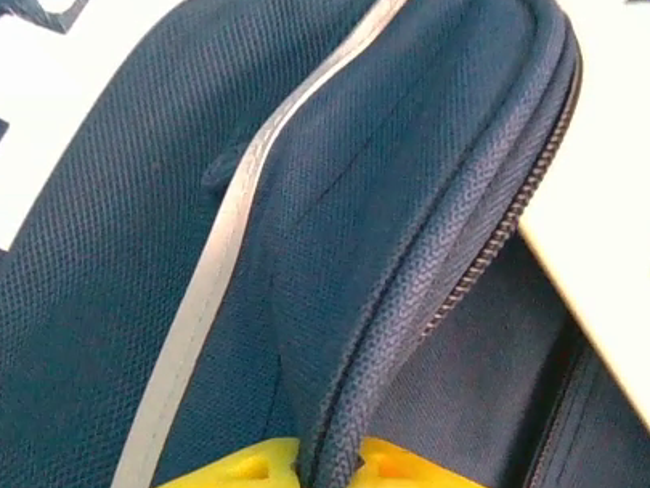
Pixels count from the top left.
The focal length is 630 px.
### If I'm looking through this camera, how far away is point [214, 71]?
17.9 cm

### Tell me the distance between point [307, 474] and point [175, 172].
11.3 cm

### Tell me if point [121, 24] is nearer to the camera than 50 cm. True or false?
true

